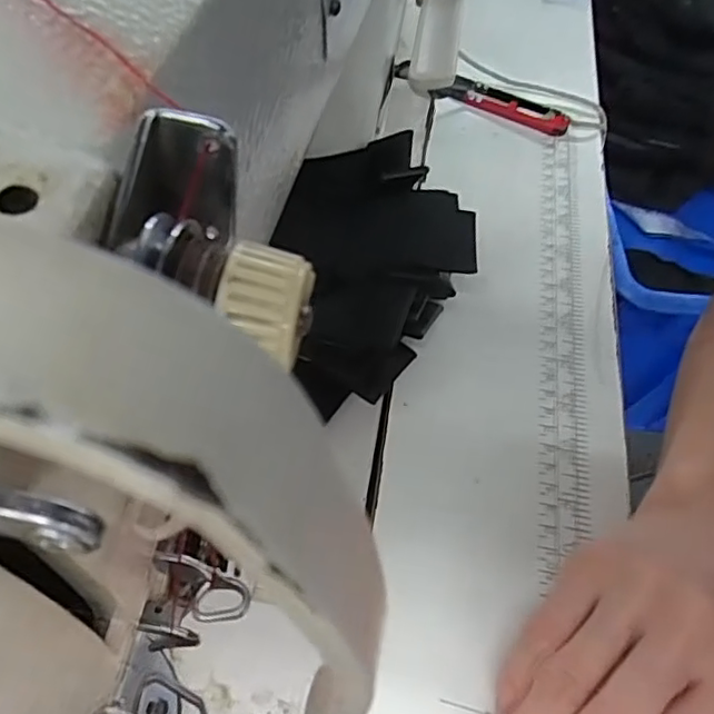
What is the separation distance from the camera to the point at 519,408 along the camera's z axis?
12.48 inches

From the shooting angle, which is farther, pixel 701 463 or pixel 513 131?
pixel 513 131

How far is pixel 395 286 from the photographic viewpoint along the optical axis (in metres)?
0.309

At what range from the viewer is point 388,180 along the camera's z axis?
0.338 m

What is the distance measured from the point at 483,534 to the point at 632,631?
0.078m

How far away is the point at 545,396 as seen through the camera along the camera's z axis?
32.3cm

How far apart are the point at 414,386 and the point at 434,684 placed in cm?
12.7

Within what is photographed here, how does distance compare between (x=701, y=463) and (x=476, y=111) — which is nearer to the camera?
(x=701, y=463)

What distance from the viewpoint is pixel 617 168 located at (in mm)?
744

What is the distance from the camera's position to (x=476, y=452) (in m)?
0.302

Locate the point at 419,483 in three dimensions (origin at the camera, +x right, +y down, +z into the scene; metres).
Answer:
(0.027, 0.055, 0.290)

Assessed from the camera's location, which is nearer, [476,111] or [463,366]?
[463,366]

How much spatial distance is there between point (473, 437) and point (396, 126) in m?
0.224

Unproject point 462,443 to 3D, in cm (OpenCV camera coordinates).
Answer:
(4.8, 3.9, 30.5)

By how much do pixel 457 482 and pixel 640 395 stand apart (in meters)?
0.316

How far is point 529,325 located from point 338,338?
0.357ft

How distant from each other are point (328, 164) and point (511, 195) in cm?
12.3

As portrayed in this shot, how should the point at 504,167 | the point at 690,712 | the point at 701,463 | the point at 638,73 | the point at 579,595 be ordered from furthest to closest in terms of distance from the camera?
the point at 638,73
the point at 504,167
the point at 701,463
the point at 579,595
the point at 690,712

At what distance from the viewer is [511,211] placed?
0.392 metres

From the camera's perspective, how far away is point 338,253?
0.315m

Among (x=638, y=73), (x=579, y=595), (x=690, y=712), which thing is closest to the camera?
(x=690, y=712)

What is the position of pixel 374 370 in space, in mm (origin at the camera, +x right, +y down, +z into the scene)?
(8, 6, 296)

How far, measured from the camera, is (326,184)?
336 mm
